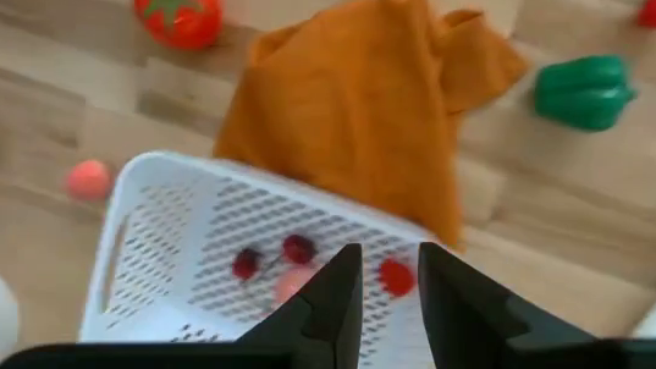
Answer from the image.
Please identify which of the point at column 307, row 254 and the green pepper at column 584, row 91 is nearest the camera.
the green pepper at column 584, row 91
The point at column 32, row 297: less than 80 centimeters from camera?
yes
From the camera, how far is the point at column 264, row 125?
~27.5 centimeters
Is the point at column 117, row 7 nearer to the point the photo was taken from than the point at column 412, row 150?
no
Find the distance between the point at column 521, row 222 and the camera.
~27.2 centimeters
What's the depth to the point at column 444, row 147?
~26.2 centimeters
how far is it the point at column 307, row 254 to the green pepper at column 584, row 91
~20.4 centimeters
